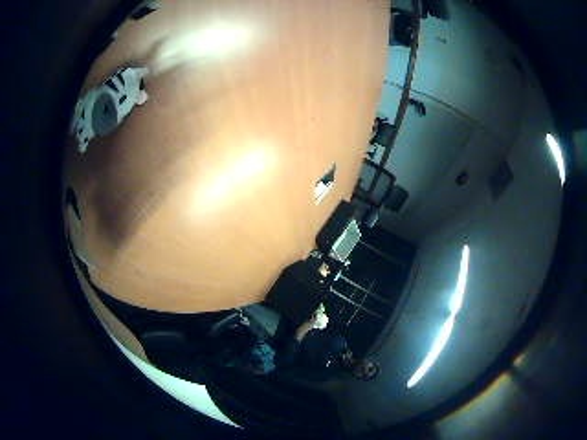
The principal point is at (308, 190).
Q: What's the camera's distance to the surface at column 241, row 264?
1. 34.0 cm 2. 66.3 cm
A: 1. 34.0 cm
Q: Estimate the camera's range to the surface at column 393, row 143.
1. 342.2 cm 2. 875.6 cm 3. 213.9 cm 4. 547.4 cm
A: 3. 213.9 cm
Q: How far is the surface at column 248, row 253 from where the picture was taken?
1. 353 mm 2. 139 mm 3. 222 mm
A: 1. 353 mm
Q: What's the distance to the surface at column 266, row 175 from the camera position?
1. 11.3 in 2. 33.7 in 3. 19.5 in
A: 1. 11.3 in
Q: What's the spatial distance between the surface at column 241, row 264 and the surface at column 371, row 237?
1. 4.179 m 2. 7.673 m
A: 1. 4.179 m
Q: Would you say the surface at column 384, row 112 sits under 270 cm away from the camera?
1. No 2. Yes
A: 2. Yes
